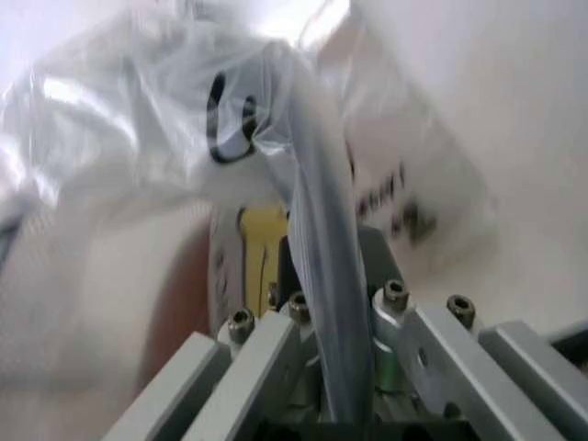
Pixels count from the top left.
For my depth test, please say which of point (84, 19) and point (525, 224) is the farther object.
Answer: point (84, 19)
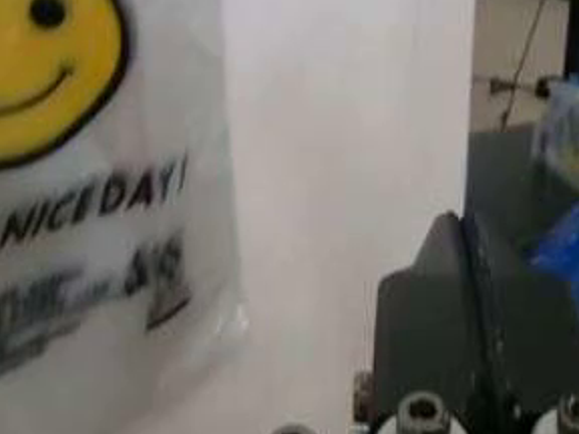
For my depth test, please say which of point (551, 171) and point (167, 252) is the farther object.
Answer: point (551, 171)
